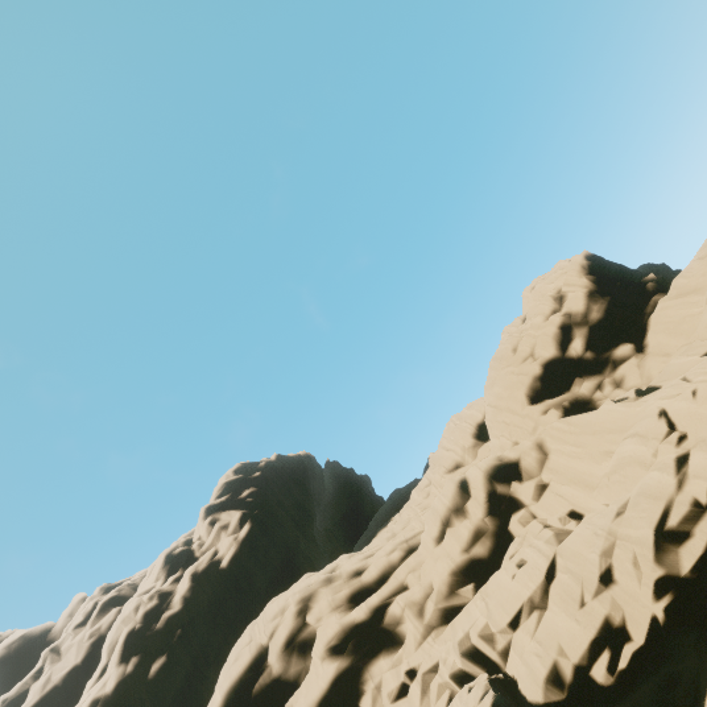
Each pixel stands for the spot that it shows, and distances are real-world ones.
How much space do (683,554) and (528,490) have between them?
953 cm

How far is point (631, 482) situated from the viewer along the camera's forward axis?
1470 centimetres

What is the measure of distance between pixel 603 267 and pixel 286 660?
1284 inches

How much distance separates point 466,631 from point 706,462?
1104 cm

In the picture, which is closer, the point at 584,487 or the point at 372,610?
the point at 584,487

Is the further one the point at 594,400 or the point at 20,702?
the point at 20,702

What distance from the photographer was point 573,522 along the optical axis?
56.0 ft

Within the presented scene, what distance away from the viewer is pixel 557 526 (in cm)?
1751

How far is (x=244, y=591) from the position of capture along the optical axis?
1667 inches

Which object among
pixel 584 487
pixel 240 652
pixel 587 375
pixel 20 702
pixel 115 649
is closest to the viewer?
pixel 584 487

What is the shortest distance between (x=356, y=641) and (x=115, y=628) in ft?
119

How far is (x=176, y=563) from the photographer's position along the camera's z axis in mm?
49335

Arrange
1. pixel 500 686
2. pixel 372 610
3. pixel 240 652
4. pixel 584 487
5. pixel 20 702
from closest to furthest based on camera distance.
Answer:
pixel 500 686 → pixel 584 487 → pixel 372 610 → pixel 240 652 → pixel 20 702

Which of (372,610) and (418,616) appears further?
(372,610)

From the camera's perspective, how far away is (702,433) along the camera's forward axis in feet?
40.1

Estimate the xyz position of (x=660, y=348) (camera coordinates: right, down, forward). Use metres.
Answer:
(16.00, -0.15, 21.59)

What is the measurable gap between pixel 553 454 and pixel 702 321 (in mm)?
8898

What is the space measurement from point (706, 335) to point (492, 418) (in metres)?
12.1

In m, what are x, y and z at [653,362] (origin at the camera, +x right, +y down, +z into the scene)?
(15.55, 0.53, 21.41)

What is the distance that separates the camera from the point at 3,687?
207 ft

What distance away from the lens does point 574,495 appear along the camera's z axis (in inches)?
710

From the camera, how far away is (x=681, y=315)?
71.0 ft

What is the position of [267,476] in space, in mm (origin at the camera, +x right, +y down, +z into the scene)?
(-11944, 17405, 58019)
